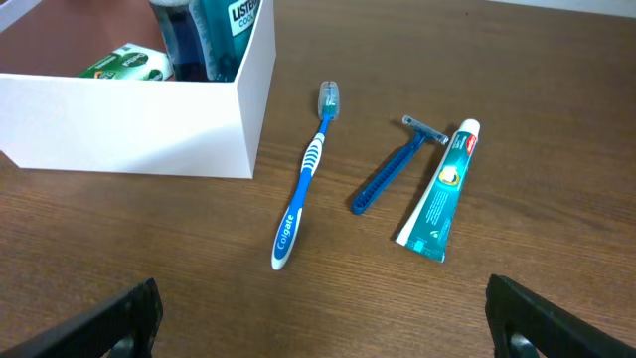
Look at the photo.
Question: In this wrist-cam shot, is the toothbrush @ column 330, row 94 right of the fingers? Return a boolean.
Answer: True

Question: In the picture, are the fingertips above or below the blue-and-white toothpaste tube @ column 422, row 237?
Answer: Below

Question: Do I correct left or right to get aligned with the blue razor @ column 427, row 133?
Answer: right

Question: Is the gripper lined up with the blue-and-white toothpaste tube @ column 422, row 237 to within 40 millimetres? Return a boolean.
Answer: False

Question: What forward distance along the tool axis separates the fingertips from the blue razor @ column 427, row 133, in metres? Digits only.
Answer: 0.209

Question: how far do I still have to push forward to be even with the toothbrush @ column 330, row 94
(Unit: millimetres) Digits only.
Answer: 240

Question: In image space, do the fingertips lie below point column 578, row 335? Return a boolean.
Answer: False

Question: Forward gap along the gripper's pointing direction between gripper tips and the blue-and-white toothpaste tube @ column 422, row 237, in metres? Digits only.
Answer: 0.121

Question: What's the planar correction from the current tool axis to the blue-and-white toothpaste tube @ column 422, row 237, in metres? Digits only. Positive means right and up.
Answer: [0.076, -0.063]

